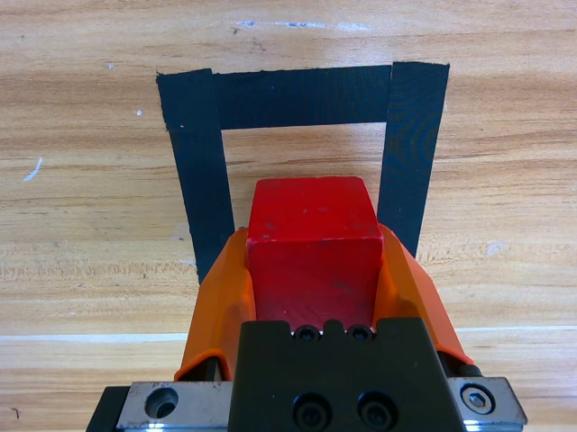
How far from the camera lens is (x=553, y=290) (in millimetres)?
172

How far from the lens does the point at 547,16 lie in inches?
4.49

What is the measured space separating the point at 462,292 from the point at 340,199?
0.319 ft

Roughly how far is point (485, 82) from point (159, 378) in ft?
0.729

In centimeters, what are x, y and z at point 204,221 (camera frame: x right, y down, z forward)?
(-3.6, 0.1, 15.4)

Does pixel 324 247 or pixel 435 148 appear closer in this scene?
pixel 324 247

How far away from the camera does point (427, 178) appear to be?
143mm

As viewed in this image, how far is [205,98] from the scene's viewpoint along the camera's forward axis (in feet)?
0.421

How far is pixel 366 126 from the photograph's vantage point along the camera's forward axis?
0.133 metres

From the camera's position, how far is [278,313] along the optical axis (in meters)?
0.118

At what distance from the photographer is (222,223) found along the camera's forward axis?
0.508ft

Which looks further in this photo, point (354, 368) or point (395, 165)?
point (395, 165)

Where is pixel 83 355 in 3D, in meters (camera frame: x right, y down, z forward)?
(-0.116, 0.078, 0.200)

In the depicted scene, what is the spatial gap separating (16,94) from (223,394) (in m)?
0.131

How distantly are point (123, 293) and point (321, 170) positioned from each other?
11.6cm

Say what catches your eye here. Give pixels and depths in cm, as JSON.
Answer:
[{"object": "red cube", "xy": [315, 236], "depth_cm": 10.4}, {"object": "black tape square", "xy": [302, 100], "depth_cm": 12.8}]

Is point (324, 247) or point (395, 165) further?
point (395, 165)

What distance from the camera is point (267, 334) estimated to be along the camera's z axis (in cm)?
7.6
